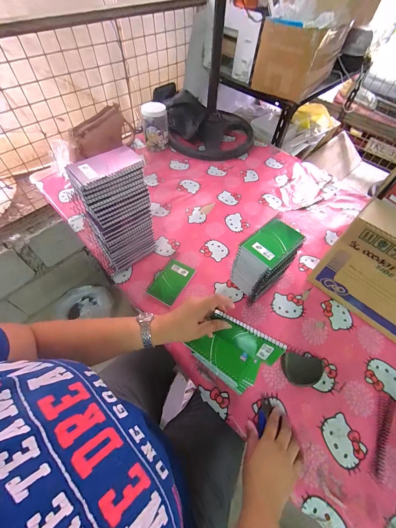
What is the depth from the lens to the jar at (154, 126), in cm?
97.9
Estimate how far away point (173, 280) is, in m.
0.643
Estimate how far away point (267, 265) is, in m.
0.542
